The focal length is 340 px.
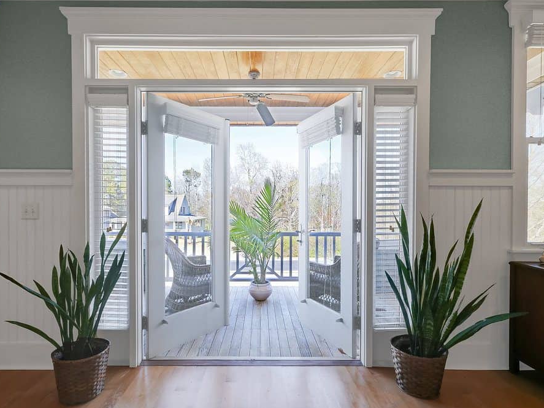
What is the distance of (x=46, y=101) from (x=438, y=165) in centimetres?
291

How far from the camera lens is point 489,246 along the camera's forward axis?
2.57 m

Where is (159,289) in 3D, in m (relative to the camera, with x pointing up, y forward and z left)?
(-0.69, 2.70, 0.92)

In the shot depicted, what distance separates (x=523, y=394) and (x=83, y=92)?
11.9 ft

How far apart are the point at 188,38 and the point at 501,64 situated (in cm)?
230

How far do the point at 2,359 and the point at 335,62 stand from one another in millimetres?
3381

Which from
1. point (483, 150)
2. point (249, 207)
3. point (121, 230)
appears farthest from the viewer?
point (249, 207)

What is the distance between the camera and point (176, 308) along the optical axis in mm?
2891

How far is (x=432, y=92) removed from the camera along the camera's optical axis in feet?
8.33

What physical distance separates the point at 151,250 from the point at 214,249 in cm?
73

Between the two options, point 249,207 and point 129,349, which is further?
point 249,207

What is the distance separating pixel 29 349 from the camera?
2404 mm

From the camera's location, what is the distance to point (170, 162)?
2.85 metres

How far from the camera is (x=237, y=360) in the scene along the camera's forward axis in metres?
2.59

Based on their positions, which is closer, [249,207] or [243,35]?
[243,35]

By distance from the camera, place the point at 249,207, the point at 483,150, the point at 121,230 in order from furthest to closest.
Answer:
the point at 249,207
the point at 483,150
the point at 121,230

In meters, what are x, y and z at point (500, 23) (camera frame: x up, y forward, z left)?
(1.31, 2.55, -1.65)

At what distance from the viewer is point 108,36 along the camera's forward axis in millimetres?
2438

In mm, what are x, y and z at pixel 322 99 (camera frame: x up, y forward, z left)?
(1259, 4114, -599)

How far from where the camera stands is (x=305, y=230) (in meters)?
3.46

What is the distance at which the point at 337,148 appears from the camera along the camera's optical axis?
303 cm

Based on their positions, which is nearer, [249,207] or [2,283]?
[2,283]

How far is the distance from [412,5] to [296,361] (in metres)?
2.77
